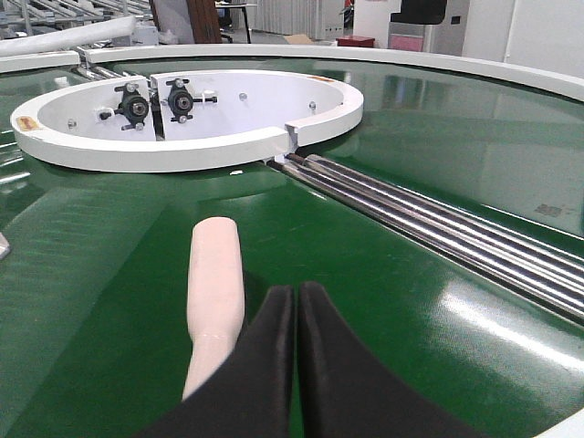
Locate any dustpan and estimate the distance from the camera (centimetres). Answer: No dustpan in this image
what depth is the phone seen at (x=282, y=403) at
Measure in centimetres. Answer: Not in the image
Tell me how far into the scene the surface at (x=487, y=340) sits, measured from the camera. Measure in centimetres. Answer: About 34.8 cm
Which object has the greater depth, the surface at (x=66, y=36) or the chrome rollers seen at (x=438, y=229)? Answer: The surface at (x=66, y=36)
